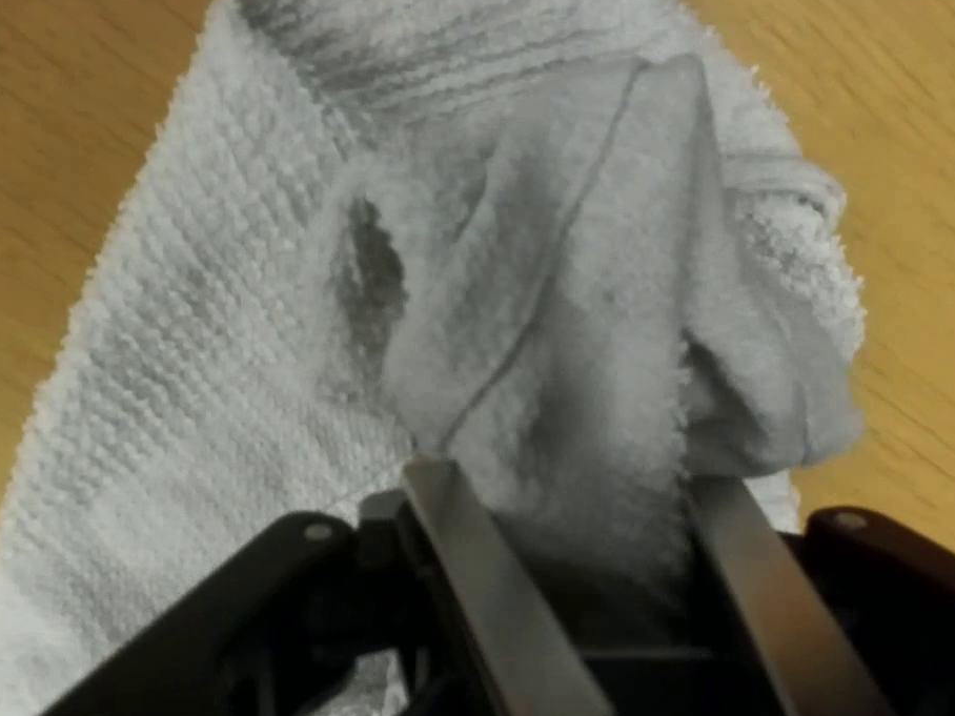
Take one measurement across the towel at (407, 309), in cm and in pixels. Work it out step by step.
True size ≈ 16.6 cm
Endpoints: (47, 381), (836, 224)
Size in the image = √((836 − 47)² + (381 − 224)²) = 804 px
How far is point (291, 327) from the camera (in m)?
0.161
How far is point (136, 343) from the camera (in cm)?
16.1
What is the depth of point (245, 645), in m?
0.092
